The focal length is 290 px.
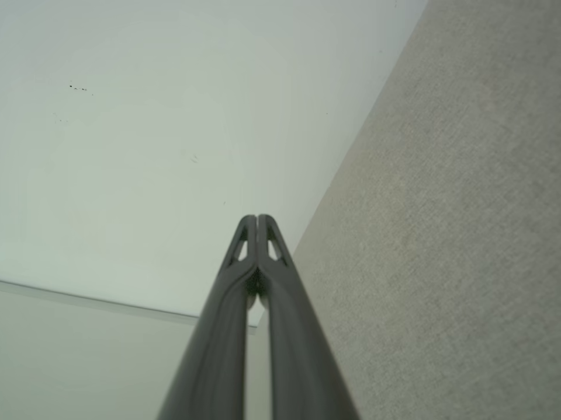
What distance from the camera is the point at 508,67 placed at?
0.190 m

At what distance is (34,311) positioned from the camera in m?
0.741

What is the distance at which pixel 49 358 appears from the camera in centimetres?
65.7

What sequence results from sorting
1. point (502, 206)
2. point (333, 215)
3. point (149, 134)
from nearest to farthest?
point (502, 206) → point (333, 215) → point (149, 134)

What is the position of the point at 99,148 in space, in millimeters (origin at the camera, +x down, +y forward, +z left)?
(-144, 627, 419)

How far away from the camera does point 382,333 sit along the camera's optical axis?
0.245m

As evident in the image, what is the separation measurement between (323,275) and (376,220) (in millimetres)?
123

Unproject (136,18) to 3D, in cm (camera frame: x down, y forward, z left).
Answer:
(-34.4, 48.1, 25.7)

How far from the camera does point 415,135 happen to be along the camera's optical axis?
0.268m

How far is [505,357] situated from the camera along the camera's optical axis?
0.510 ft

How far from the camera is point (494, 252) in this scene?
0.564 ft

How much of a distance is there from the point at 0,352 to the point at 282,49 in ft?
3.094

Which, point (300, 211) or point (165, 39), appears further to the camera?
point (300, 211)

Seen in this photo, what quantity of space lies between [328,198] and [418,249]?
0.224 m

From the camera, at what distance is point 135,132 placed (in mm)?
607

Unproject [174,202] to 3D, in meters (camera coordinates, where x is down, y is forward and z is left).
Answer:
(-0.020, 0.719, 0.273)

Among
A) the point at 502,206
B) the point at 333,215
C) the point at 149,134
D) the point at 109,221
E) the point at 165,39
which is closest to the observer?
the point at 502,206

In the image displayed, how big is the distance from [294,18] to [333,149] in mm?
258

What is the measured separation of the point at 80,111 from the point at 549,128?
0.729 meters

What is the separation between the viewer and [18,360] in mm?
622

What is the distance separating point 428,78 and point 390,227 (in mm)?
143

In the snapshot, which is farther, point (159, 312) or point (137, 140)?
point (159, 312)

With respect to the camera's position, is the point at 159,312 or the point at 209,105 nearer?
the point at 209,105
